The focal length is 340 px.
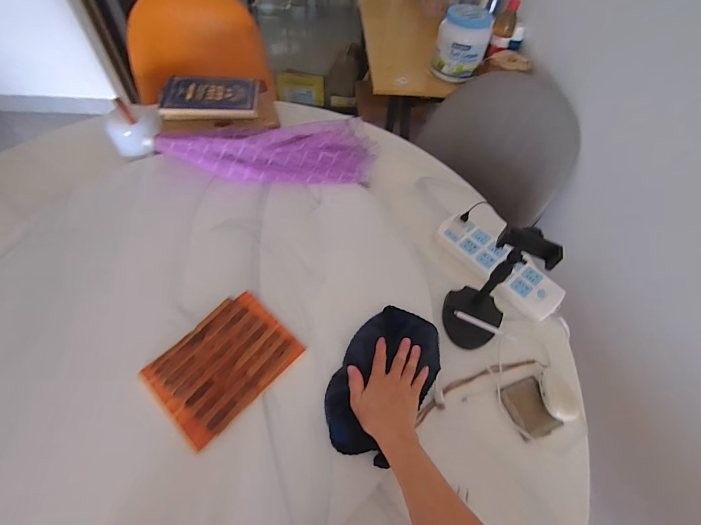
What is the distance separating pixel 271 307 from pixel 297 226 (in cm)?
18.6

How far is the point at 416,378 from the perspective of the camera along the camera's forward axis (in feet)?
1.73

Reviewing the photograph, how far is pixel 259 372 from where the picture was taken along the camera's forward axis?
0.52m

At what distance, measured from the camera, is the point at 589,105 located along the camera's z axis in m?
0.93

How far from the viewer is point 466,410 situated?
0.54 m

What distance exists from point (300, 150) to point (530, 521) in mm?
753

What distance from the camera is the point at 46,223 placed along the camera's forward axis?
0.67 metres

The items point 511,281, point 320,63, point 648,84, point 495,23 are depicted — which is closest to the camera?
point 511,281

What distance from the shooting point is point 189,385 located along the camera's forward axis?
49.0 cm

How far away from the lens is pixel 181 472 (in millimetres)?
439

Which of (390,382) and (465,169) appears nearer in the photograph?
(390,382)

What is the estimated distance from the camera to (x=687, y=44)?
2.354ft

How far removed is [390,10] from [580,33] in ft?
3.54

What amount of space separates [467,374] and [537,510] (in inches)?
7.69

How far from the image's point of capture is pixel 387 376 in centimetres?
51.8

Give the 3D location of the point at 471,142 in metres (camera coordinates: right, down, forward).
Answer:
(0.355, -0.351, 0.992)

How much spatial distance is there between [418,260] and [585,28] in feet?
2.83

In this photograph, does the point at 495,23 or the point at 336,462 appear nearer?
the point at 336,462

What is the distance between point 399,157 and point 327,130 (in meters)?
0.21

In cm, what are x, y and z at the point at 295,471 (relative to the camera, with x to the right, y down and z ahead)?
(-7.4, 28.5, 46.1)

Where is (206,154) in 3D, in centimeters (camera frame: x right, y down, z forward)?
(-30.5, -22.9, 71.7)

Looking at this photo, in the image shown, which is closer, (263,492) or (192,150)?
(263,492)

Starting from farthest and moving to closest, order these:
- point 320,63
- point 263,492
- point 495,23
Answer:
point 320,63 → point 495,23 → point 263,492
